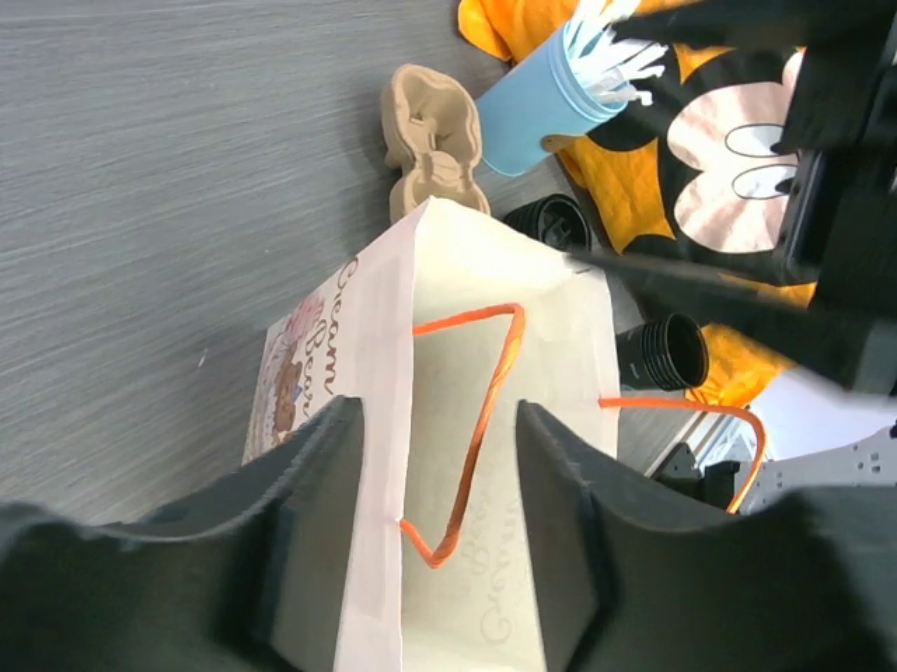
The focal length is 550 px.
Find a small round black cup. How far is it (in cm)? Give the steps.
Position in the image: (662, 356)
Edge pixels: (658, 321), (667, 389)
Size in pixels = √((667 − 658)² + (389 − 321)²) = 69 px
Real size ≈ 7.7 cm
Distance = focal length × real size ÷ size in pixels = 550 × 7.7 ÷ 69 = 61.4 cm
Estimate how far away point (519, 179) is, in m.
0.70
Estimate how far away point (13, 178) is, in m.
0.38
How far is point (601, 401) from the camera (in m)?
0.29
